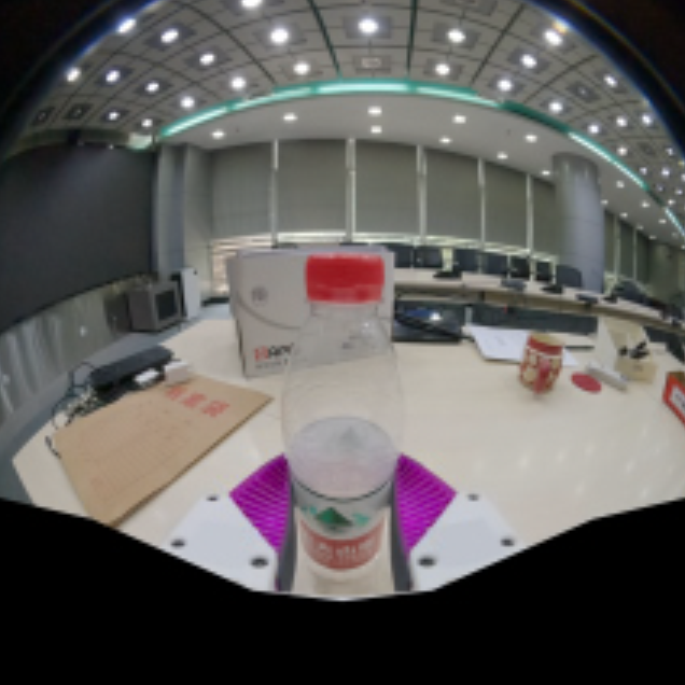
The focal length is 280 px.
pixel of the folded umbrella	no folded umbrella visible
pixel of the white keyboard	not in the image
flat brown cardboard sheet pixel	(150, 437)
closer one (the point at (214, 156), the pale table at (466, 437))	the pale table at (466, 437)
